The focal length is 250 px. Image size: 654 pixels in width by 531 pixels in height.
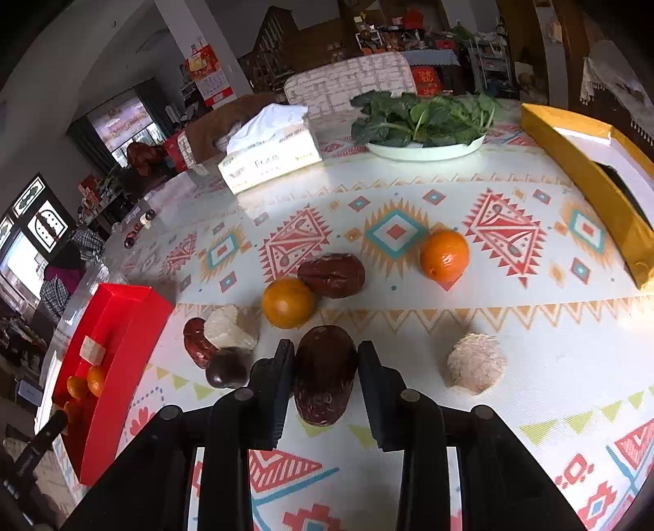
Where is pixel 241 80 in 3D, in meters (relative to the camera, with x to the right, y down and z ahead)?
(-0.847, -2.100, 1.879)

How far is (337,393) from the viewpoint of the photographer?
0.334ft

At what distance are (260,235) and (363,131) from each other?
0.17 metres

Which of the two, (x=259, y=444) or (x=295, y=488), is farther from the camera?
(x=295, y=488)

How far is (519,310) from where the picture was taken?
4.60 inches

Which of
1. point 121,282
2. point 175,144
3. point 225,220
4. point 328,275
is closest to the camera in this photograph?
point 328,275

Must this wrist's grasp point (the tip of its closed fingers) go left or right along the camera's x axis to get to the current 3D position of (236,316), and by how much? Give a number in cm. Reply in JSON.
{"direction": "left", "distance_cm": 5.5}

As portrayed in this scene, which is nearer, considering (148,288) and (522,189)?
(522,189)

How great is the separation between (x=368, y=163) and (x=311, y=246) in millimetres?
143

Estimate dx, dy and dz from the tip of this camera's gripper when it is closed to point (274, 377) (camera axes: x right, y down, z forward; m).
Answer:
(-0.019, -0.002, -0.044)

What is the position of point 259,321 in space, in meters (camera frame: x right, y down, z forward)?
(-0.047, 0.029, 0.181)

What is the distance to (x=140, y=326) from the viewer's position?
19.2 cm

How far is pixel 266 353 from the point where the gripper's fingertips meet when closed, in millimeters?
52

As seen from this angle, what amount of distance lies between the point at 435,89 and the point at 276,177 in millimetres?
2023

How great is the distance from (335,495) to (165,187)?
2.905 feet

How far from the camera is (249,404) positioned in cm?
6.9

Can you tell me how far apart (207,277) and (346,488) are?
0.23m

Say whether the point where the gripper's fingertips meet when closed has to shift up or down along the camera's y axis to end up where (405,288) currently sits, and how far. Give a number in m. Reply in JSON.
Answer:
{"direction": "up", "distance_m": 0.032}

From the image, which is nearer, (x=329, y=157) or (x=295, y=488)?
(x=295, y=488)

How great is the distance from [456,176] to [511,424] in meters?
0.22

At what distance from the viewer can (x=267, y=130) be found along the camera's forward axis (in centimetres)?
30.5

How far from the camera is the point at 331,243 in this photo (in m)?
0.21

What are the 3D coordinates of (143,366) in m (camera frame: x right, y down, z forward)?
(-0.178, 0.084, 0.192)

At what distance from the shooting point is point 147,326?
200mm

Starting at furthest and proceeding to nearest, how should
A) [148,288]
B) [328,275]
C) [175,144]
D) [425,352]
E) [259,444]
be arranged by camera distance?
[175,144], [148,288], [328,275], [425,352], [259,444]

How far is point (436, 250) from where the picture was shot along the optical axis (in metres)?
0.13

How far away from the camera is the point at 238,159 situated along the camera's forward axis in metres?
0.30
